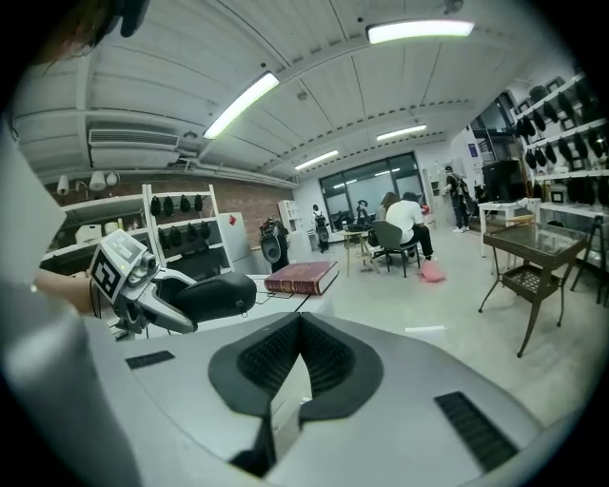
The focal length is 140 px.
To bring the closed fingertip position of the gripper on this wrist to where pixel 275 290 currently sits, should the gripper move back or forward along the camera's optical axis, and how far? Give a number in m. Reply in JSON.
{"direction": "forward", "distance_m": 0.350}

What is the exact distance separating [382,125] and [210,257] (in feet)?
13.08

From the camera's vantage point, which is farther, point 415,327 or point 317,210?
point 317,210

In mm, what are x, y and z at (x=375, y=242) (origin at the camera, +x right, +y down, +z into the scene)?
(1222, 23, 2298)

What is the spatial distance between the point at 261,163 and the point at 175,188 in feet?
7.33

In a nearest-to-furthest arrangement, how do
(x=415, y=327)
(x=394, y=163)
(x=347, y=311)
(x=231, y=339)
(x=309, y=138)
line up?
(x=231, y=339) → (x=415, y=327) → (x=347, y=311) → (x=309, y=138) → (x=394, y=163)

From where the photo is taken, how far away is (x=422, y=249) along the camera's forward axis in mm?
1703

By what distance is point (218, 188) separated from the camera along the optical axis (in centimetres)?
279.9

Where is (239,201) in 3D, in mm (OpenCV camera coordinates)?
(-1568, -963, 3254)

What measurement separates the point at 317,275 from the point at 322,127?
3305 millimetres

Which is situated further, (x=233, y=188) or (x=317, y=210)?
(x=317, y=210)

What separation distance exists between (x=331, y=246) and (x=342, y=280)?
2.47 metres

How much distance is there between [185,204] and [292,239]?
2820 mm

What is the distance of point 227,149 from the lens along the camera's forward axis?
2.47 metres

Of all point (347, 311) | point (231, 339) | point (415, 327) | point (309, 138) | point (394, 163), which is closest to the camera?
point (231, 339)

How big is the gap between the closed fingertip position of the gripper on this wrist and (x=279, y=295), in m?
0.35

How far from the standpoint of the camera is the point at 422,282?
1.41 metres

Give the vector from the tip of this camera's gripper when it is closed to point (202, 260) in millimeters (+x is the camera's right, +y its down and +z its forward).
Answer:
(-1201, 179, 1386)

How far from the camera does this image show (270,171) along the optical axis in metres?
4.02

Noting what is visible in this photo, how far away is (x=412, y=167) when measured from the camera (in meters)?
3.64

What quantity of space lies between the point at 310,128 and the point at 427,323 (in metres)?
3.54

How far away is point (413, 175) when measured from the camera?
367.1cm

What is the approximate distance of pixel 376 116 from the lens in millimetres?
2266

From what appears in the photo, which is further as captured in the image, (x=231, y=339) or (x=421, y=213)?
(x=421, y=213)

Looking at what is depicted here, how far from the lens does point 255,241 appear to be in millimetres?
3488

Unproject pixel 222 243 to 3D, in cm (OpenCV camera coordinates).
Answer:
(-127.2, 3.6, 206.3)

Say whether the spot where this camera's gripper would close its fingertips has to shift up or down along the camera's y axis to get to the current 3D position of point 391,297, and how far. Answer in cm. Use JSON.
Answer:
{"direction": "down", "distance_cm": 57.6}
